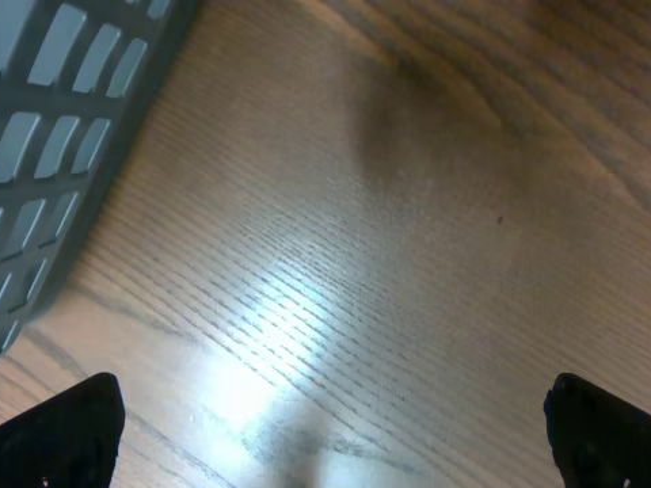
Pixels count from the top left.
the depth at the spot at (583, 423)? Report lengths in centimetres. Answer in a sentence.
The distance between the lens and the spot at (583, 423) is 8.1cm.
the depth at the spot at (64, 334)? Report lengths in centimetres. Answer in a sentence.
The distance between the lens and the spot at (64, 334) is 26.5cm.
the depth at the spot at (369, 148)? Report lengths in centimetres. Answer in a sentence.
The distance between the lens and the spot at (369, 148) is 22.1cm.
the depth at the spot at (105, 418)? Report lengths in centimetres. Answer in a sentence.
The distance between the lens and the spot at (105, 418) is 9.0cm.
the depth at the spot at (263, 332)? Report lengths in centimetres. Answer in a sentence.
The distance between the lens and the spot at (263, 332) is 24.6cm.
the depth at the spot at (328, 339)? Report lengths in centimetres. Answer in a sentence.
The distance between the lens and the spot at (328, 339) is 24.2cm.
